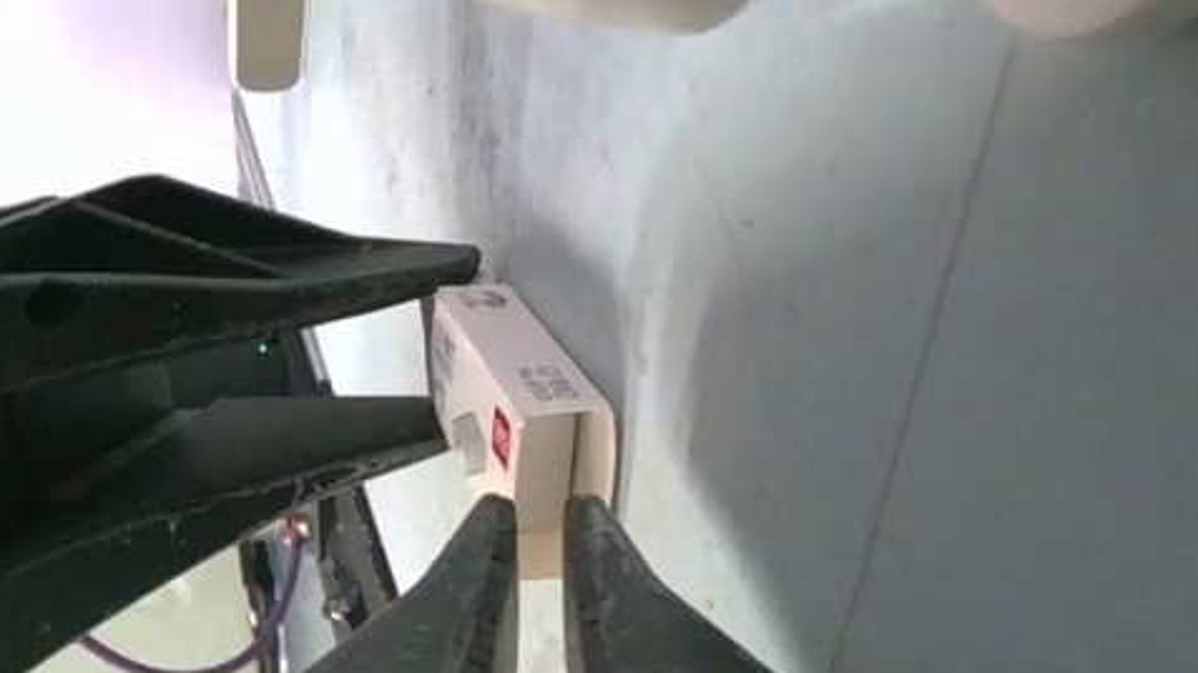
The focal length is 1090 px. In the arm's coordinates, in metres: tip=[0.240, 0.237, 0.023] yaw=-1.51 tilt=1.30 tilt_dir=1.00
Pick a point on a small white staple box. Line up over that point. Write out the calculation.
Small white staple box: at (521, 405)
Going straight down, the gripper lands at: (535, 510)
Gap right in the image ≈ -0.018 m
Gap up in the image ≈ 0.009 m
Image right, in the arm's axes = (cos(yaw), sin(yaw)) = (cos(-1.51), sin(-1.51)) = (0.061, -0.998)
Image up, in the arm's axes = (-sin(yaw), cos(yaw)) = (0.998, 0.061)
Move = gap right × image right + gap up × image up = -0.018 × (0.061, -0.998) + 0.009 × (0.998, 0.061) = (0.008, 0.019) m
Goal = tip + move = (0.240, 0.237) + (0.008, 0.019) = (0.248, 0.256) m
Length of the move = √(0.008² + 0.019²) = 0.021 m
Lined up before moving (within 0.02 m)? 0.021 ≥ 0.02, so no
